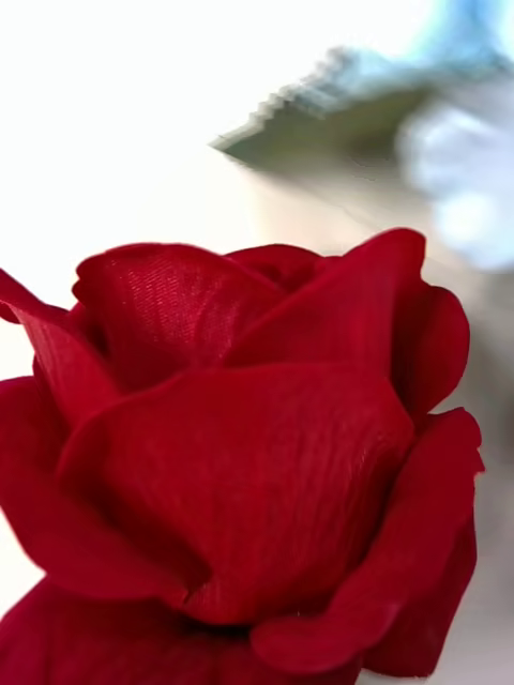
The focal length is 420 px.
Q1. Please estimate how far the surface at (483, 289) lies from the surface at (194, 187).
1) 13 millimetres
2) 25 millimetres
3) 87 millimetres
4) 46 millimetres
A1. 3

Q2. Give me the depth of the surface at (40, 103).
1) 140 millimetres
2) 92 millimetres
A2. 1

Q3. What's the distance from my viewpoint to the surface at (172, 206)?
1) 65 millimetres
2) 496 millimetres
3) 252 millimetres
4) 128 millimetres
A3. 4

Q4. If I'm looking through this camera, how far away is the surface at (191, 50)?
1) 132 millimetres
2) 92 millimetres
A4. 1

